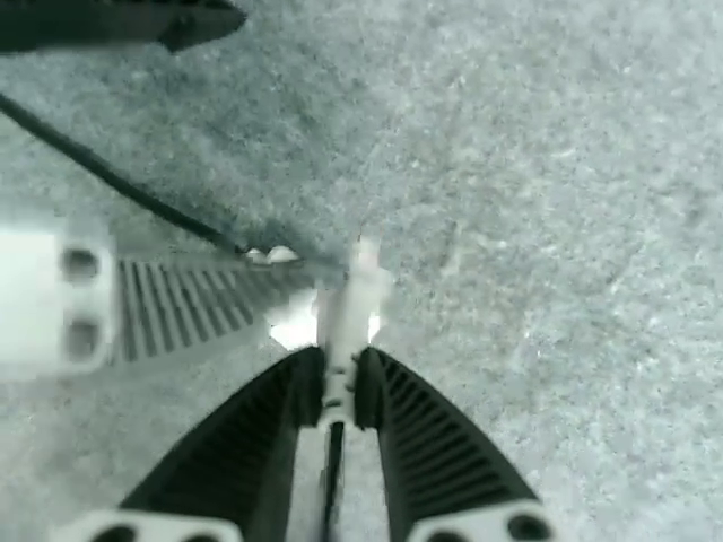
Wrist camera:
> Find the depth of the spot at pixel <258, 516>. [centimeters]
8.0
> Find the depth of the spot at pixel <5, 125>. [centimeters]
20.2
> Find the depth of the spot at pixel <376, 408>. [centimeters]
11.3
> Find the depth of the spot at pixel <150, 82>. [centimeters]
20.4
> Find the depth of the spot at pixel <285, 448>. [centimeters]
9.9
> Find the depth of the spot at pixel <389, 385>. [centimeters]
11.4
